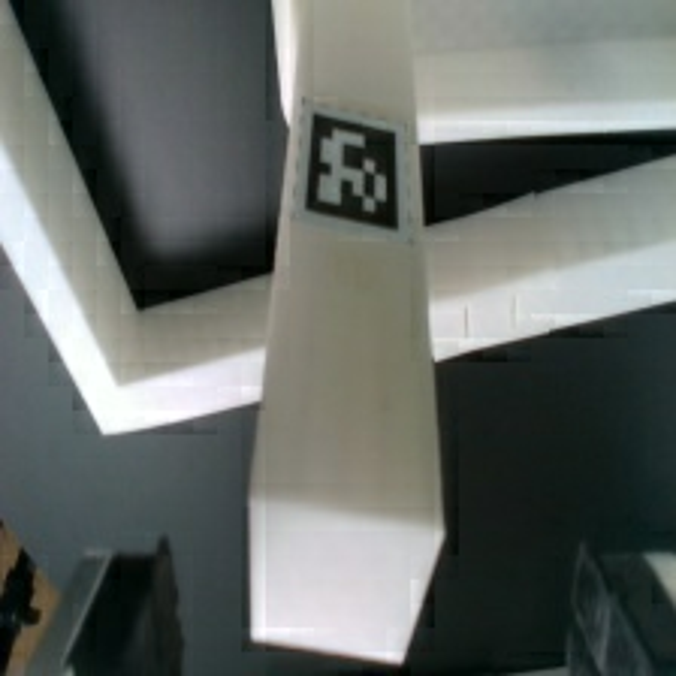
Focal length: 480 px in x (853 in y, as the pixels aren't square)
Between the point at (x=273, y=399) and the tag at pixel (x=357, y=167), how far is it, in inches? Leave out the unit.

1.6

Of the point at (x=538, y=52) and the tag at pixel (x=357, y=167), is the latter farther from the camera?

No

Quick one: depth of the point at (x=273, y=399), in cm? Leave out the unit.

8.0

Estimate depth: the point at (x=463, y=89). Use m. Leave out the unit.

0.168

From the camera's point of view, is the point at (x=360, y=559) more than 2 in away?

Yes

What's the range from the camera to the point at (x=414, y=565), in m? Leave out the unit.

0.079

